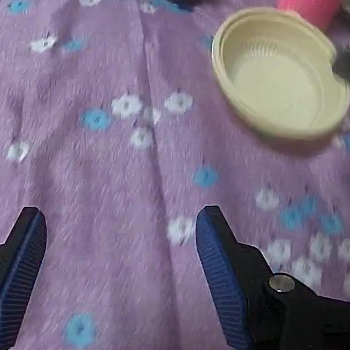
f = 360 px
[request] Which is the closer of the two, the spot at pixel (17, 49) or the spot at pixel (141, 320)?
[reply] the spot at pixel (141, 320)
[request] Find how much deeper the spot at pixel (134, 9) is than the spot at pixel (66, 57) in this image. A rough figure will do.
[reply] 6 cm
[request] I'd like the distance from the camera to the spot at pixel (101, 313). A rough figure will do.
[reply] 23 cm
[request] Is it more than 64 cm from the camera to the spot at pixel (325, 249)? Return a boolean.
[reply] false
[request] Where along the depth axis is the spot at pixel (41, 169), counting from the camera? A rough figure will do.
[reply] 27 cm
